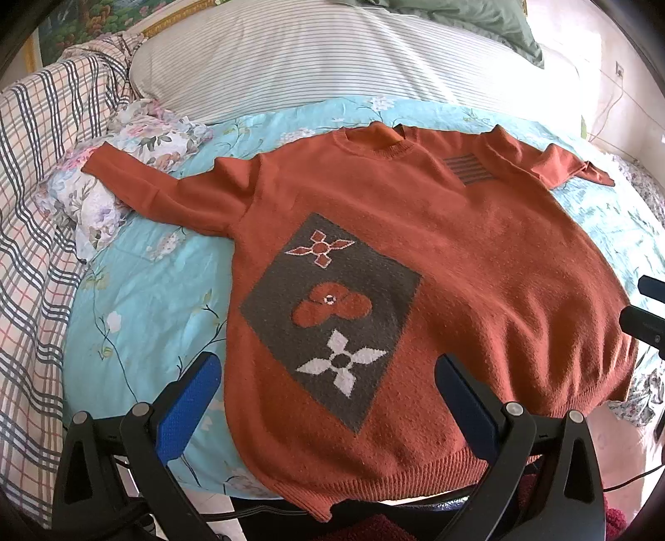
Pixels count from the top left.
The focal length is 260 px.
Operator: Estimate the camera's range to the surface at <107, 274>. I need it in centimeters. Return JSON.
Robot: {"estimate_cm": 32}
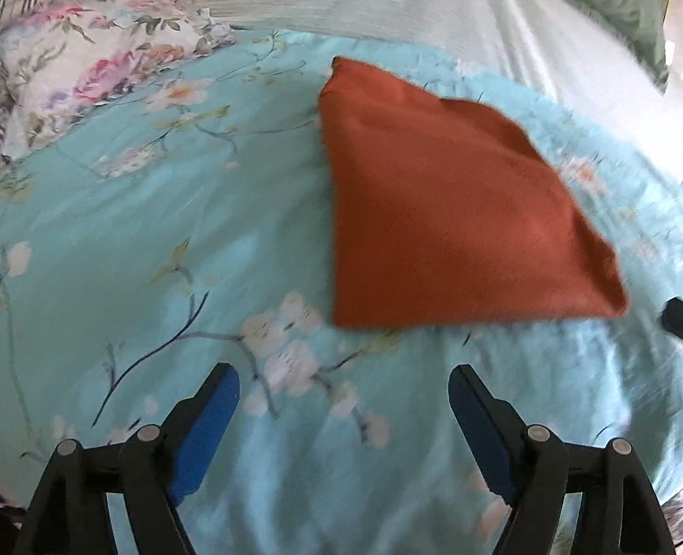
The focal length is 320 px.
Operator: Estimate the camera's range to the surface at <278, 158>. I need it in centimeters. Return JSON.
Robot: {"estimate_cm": 26}
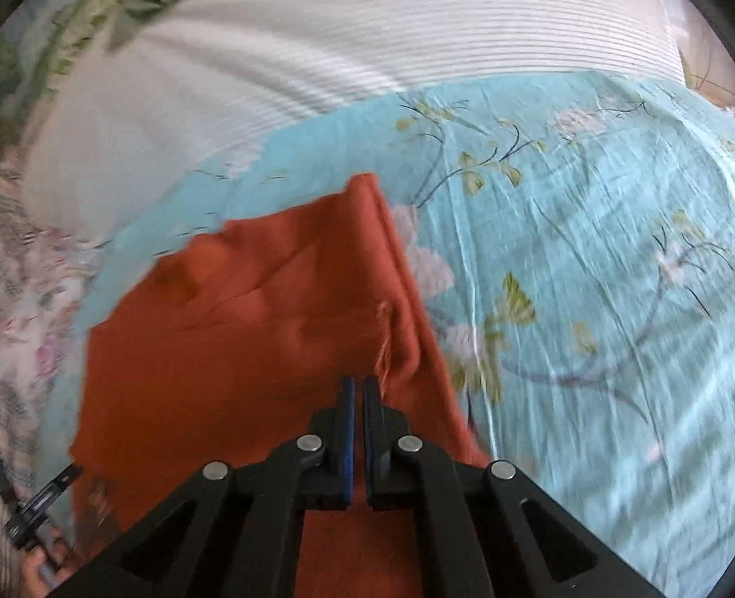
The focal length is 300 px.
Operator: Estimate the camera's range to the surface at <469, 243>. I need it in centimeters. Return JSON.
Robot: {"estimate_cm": 19}
